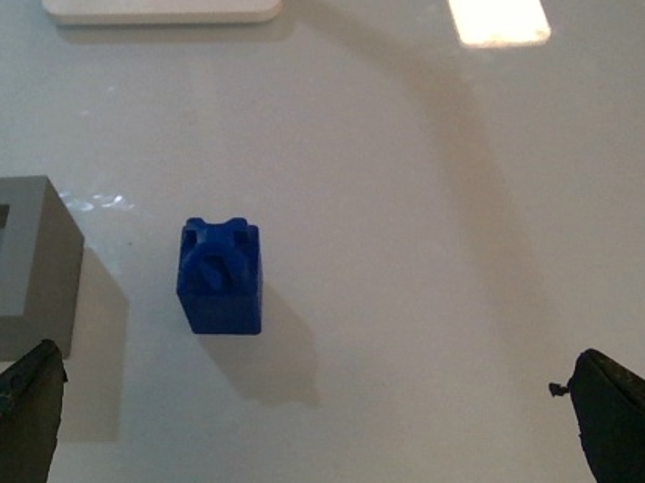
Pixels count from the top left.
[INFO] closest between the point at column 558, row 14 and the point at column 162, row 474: The point at column 162, row 474
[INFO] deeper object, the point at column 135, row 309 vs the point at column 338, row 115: The point at column 338, row 115
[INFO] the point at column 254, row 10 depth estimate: 20.6 inches
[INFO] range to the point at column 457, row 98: 20.3 inches
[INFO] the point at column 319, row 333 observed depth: 15.9 inches
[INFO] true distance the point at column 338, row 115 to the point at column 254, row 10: 4.8 inches
